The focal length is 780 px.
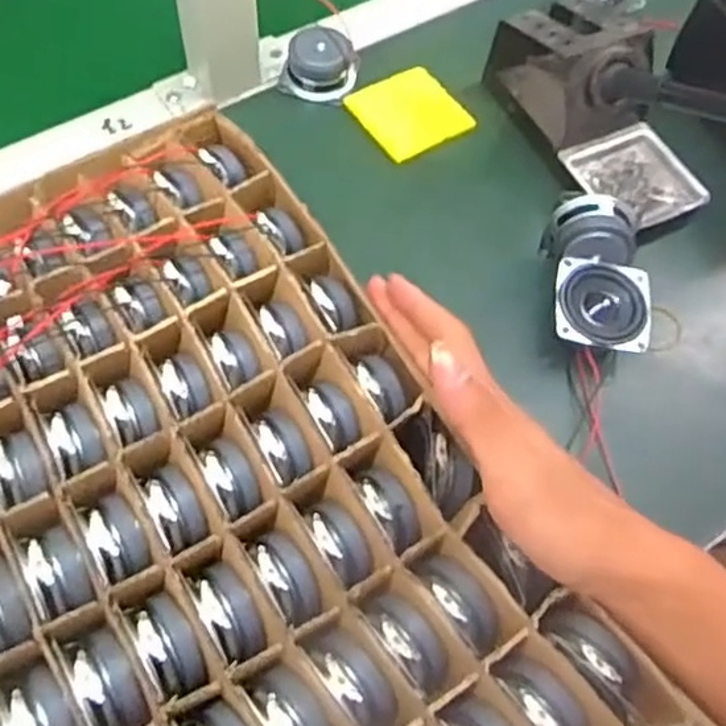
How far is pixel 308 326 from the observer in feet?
1.317

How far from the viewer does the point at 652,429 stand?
495 mm

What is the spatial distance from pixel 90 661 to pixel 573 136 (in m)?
0.401

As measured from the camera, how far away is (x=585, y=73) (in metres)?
0.467

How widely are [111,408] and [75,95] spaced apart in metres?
0.470

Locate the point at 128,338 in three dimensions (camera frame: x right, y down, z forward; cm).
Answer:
(-11.8, -1.3, 38.3)

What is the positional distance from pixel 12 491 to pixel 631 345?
0.331 meters

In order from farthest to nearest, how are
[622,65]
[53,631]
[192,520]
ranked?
[622,65] > [192,520] > [53,631]

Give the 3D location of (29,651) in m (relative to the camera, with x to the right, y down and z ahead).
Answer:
(-0.140, 0.120, 0.328)

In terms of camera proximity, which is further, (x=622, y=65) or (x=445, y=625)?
(x=622, y=65)

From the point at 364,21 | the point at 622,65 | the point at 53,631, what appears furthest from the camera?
the point at 364,21

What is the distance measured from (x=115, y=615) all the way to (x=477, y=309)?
0.269 metres

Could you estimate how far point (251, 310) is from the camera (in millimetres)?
398

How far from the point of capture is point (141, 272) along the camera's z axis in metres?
0.407

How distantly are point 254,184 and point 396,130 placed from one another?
0.440ft

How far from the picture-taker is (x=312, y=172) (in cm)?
51.5

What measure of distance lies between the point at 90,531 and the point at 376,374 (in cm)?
15.6

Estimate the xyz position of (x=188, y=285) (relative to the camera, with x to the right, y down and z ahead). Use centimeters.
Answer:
(-9.5, -4.3, 41.4)

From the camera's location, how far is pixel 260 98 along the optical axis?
1.755 ft

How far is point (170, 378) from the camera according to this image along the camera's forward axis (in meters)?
0.385

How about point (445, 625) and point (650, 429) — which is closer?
point (445, 625)

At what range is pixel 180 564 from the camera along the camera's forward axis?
0.342 m
